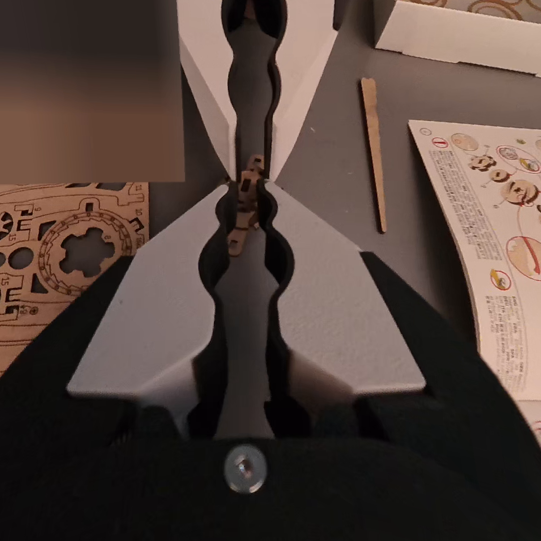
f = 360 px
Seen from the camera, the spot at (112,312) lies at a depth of 3.1 in.
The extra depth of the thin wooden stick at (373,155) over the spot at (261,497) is 5.6 in.
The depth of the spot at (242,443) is 2.3 in.
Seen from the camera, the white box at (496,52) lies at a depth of 8.7 in.
